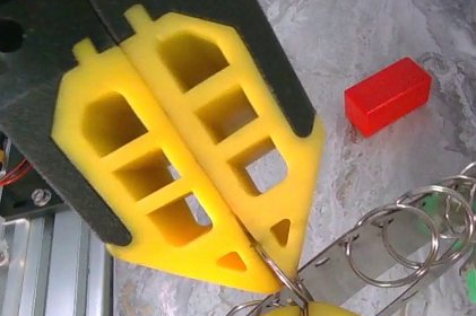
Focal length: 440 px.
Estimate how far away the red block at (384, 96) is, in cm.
32.9
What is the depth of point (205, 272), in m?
0.093
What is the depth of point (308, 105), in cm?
8.9
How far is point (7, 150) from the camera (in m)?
0.374
